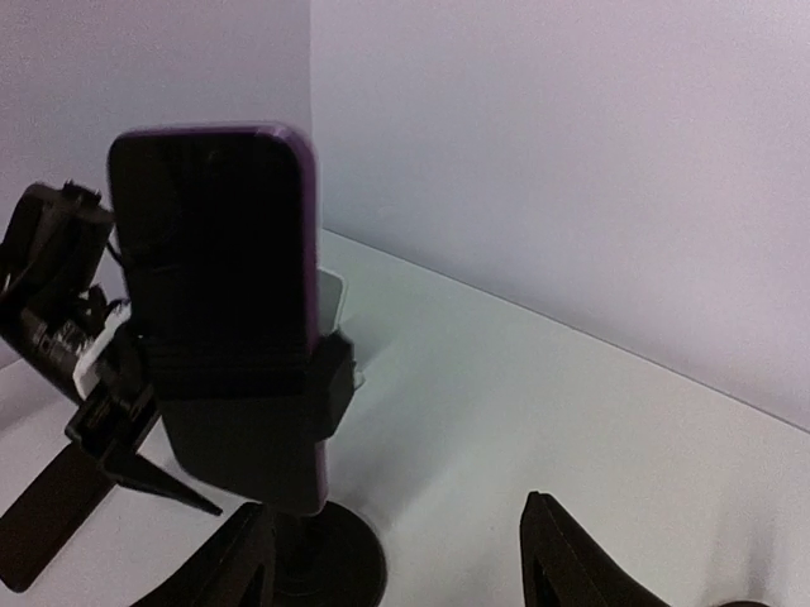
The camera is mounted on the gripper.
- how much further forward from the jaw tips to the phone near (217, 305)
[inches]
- 2.2 inches
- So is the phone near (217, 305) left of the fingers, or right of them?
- Left
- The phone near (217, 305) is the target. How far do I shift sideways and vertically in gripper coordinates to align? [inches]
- 2.2 inches left, 1.2 inches up
